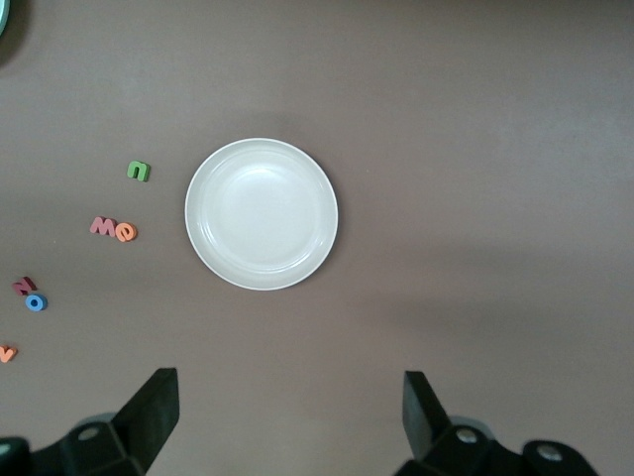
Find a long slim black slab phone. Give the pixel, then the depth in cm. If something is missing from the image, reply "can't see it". can't see it
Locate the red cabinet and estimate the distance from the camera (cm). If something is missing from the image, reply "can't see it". can't see it
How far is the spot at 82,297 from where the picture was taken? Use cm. 55.5 cm
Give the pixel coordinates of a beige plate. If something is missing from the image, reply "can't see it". 263,214
